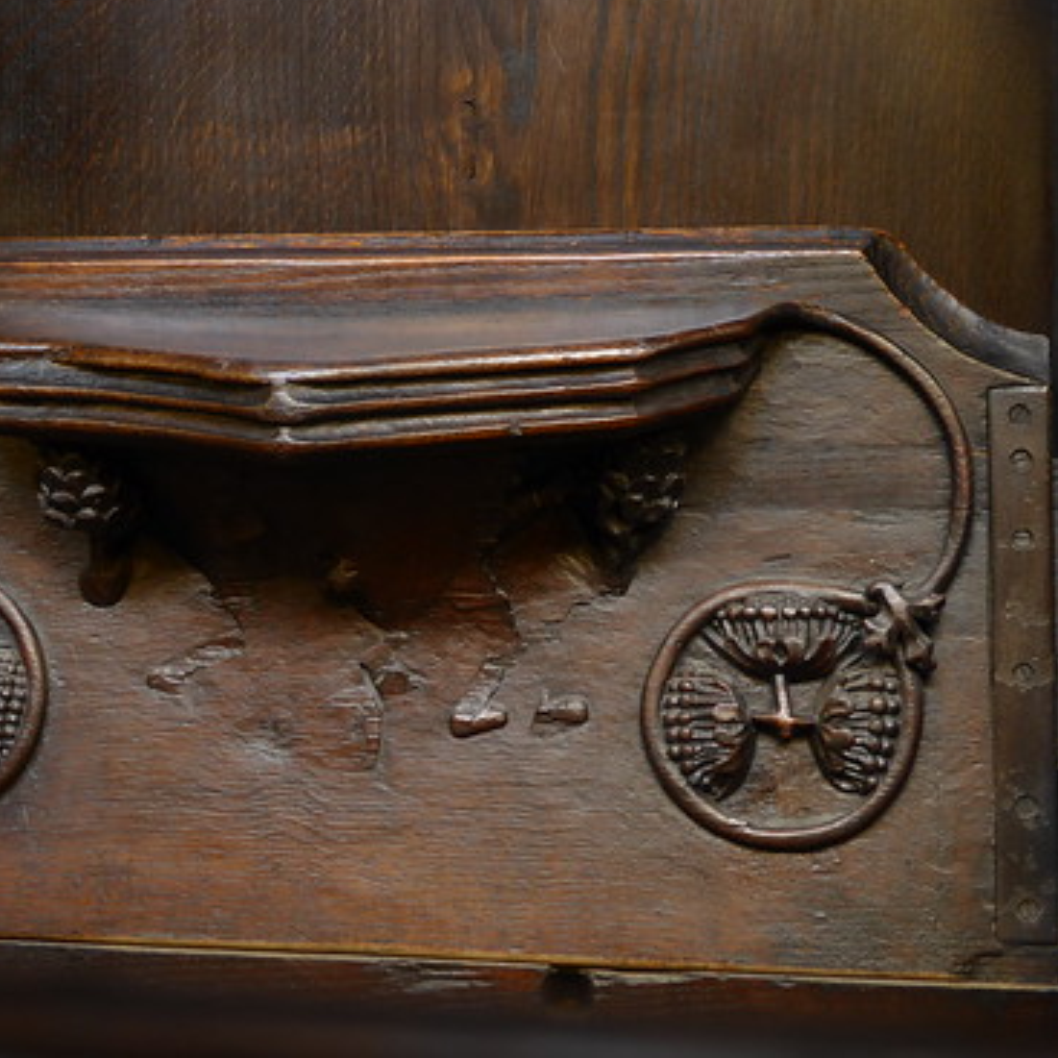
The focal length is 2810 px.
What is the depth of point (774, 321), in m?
1.30
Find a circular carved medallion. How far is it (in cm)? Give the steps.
Location: (782, 716)
Edge pixels: (644, 704), (921, 725)
Size in pixels = sqrt((921 - 644)^2 + (725 - 704)^2) = 278 px
True size: about 12.7 cm
Distance from the camera = focal length * true size / size in pixels = 2810 * 12.7 / 278 = 128.4 cm
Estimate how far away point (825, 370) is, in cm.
130.2
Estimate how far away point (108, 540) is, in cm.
134.3
